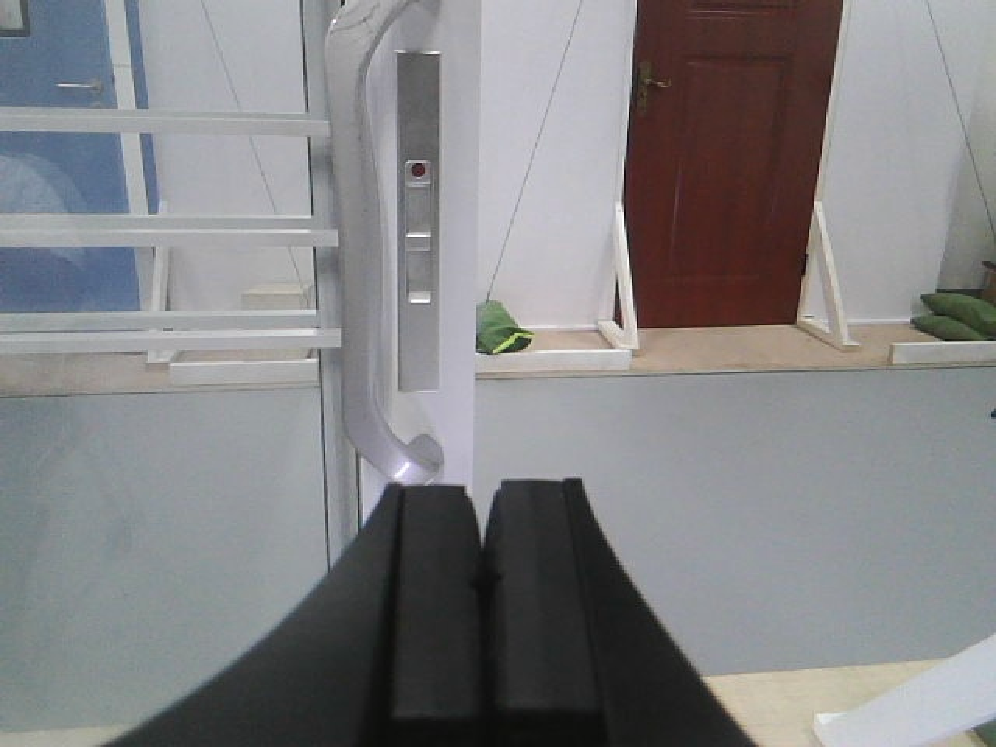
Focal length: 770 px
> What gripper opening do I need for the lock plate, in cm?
About 2.5 cm
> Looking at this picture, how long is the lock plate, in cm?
About 21.3 cm
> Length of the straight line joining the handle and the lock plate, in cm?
About 4.1 cm
